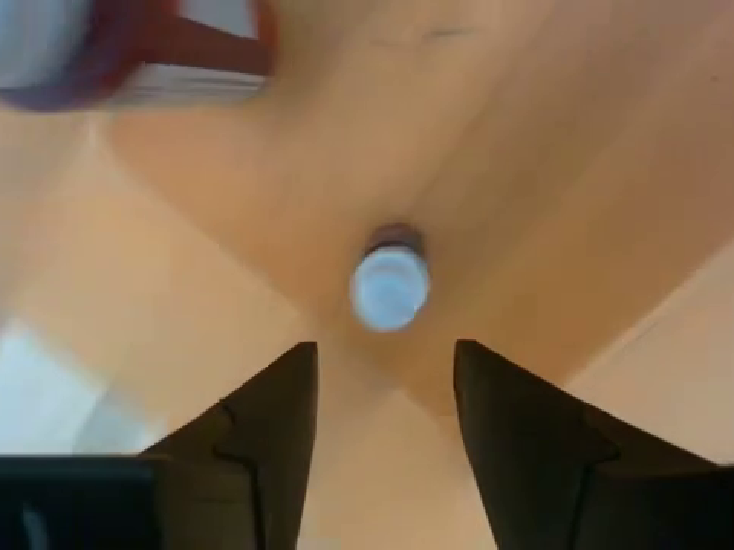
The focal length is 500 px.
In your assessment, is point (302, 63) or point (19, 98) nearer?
point (19, 98)

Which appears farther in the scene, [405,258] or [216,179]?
[216,179]

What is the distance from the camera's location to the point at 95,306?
174mm

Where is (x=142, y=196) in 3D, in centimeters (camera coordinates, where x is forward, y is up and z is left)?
(15.7, 2.6, 7.3)

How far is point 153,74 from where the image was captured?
79mm

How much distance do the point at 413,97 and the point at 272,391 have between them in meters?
0.095

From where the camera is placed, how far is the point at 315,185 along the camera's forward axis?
15.0 cm

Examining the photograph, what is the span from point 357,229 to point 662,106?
0.089 meters

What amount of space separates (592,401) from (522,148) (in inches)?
3.42

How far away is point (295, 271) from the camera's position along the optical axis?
16.1 cm

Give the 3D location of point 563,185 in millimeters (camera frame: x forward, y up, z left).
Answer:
(143, 25, -55)

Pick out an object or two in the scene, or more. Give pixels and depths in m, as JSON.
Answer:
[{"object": "pale-capped bottle", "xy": [389, 286], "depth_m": 0.114}]

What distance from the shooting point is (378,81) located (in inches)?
5.44

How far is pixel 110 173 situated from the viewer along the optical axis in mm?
156

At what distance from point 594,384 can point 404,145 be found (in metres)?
0.099

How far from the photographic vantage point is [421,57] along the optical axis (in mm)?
135

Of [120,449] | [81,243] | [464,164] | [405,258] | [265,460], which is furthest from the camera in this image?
[120,449]

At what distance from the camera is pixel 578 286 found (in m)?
0.153
